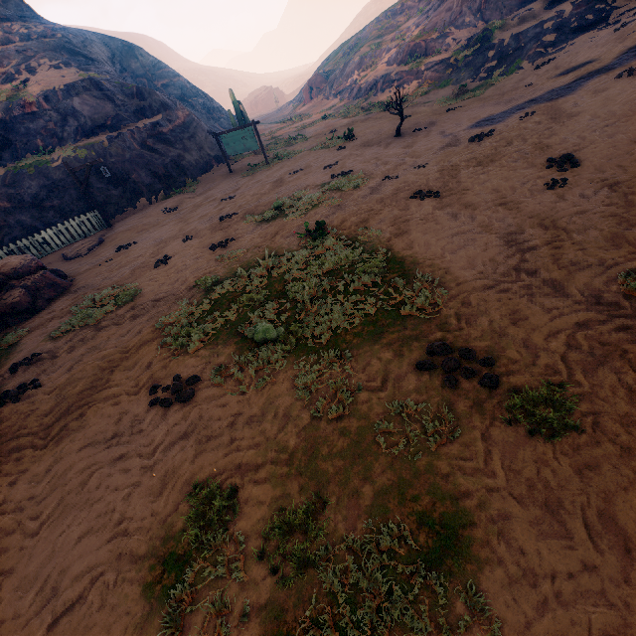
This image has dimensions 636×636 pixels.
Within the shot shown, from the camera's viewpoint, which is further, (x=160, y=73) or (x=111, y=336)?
(x=160, y=73)

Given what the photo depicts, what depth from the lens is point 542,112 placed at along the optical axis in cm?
1006

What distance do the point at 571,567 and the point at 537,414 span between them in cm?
121

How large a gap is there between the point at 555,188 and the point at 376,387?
20.4 feet

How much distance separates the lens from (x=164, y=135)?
20.2 meters

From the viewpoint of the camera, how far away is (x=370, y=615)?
2330 mm

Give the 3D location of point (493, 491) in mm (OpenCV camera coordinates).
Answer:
(1531, 1513, 2775)

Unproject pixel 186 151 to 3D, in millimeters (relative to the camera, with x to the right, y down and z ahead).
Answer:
(-8786, -11107, 21219)

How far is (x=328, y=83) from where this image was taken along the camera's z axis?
136 feet

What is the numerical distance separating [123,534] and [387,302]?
454 cm

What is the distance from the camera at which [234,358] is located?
504cm

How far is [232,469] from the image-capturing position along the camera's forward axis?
368cm

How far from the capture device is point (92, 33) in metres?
31.0

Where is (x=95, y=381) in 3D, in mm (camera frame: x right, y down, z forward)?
(-4016, 1141, 5750)

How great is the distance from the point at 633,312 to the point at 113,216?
20.0m

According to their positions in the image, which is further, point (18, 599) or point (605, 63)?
point (605, 63)

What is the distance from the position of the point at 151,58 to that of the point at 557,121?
43.1 meters

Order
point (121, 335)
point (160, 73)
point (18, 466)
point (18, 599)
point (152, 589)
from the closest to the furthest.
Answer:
point (152, 589) < point (18, 599) < point (18, 466) < point (121, 335) < point (160, 73)

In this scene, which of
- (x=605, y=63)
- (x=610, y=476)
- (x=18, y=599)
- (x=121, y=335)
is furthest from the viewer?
(x=605, y=63)

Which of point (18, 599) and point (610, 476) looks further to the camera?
point (18, 599)

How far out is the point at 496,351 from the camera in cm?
393

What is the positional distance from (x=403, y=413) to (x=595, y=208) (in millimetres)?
5532

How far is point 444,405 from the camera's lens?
3.53 m
